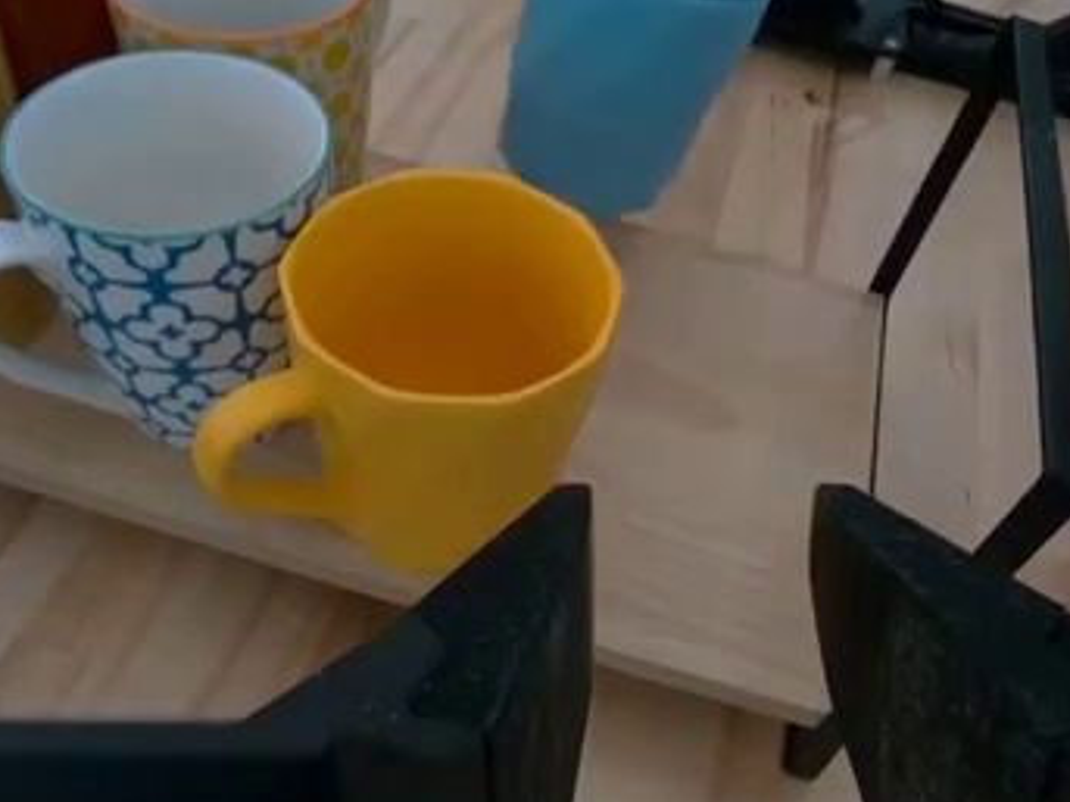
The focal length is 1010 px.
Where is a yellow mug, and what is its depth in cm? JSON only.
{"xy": [450, 276], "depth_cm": 30.1}
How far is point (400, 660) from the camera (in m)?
0.068
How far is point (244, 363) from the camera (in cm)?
29.2
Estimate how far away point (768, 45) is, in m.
0.657
